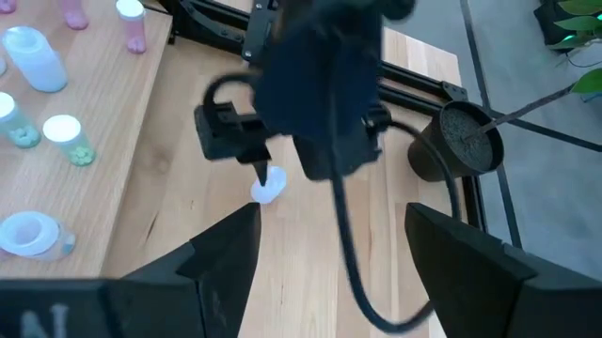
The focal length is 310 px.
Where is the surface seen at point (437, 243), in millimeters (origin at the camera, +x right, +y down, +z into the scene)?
(37, 21, 83)

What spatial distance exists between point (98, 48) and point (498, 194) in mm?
2114

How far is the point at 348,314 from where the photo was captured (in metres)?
0.391

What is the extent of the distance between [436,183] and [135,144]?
47.2 centimetres

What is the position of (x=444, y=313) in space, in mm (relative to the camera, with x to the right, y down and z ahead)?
(38, 39, 81)

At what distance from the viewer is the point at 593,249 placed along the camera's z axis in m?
1.961

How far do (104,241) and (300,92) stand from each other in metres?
0.259

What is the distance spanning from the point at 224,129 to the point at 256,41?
0.289 m

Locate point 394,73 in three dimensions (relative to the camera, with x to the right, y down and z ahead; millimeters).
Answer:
(174, -182, 576)

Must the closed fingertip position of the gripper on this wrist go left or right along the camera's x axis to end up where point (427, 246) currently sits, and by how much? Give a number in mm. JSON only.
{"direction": "right", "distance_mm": 26}

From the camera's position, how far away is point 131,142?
33.4 centimetres

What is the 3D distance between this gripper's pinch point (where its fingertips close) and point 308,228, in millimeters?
315

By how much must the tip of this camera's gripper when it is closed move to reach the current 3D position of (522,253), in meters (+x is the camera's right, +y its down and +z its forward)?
(0.039, 0.001, -0.042)

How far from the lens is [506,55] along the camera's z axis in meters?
2.579

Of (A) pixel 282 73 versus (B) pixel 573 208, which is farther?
(B) pixel 573 208

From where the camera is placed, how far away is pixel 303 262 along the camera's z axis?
0.397m

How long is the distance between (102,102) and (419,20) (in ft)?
8.290

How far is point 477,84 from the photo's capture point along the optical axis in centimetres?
224.8

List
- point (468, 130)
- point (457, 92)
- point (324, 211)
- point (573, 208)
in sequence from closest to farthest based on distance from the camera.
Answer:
point (324, 211), point (468, 130), point (457, 92), point (573, 208)

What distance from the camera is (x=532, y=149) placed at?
2164 mm

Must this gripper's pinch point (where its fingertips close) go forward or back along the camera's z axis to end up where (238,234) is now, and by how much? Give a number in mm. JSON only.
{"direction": "back", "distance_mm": 26}

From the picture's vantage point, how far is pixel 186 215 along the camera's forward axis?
0.368 metres

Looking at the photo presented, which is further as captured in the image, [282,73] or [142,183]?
[142,183]

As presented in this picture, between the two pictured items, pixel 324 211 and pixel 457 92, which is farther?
pixel 457 92

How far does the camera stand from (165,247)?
13.65 inches

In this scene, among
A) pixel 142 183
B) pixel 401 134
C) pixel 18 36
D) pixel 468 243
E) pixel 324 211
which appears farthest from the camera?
pixel 401 134

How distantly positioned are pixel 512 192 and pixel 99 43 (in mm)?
2237
